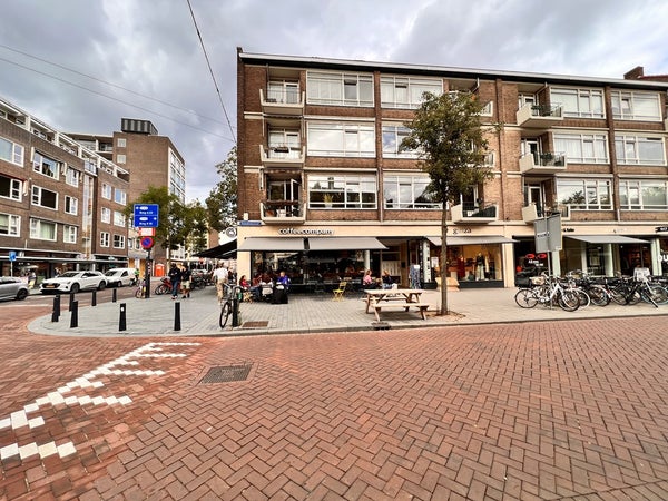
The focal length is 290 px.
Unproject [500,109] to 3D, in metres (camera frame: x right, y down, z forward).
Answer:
(11.35, -9.60, 19.47)

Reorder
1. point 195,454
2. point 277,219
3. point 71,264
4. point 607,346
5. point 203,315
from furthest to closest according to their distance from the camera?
point 71,264
point 277,219
point 203,315
point 607,346
point 195,454

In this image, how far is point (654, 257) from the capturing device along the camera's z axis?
19.8m

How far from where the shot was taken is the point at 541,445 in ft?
9.01

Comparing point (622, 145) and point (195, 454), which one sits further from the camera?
point (622, 145)

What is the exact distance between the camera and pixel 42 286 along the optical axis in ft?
63.0

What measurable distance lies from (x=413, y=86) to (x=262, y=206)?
1296 cm

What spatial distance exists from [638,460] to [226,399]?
4300mm

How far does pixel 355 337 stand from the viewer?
7.10 m

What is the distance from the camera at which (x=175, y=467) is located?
2.51 meters

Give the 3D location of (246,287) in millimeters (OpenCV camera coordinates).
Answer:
(-4464, 1905, 14586)

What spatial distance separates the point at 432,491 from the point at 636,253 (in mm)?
27711

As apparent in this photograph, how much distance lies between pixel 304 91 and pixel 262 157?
5.06 metres

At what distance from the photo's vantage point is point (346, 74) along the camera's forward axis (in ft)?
61.4

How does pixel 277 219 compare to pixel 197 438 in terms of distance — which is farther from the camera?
pixel 277 219

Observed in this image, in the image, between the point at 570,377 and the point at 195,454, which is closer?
the point at 195,454

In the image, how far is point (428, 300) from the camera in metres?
13.7

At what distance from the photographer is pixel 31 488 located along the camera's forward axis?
2.31 metres

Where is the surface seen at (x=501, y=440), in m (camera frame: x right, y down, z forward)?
(1.66, 1.88, 2.83)

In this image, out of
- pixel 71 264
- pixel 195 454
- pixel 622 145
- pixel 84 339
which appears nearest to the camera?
pixel 195 454

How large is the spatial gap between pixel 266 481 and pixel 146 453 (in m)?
1.31

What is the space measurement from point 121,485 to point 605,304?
1518 centimetres

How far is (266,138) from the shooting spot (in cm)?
1839
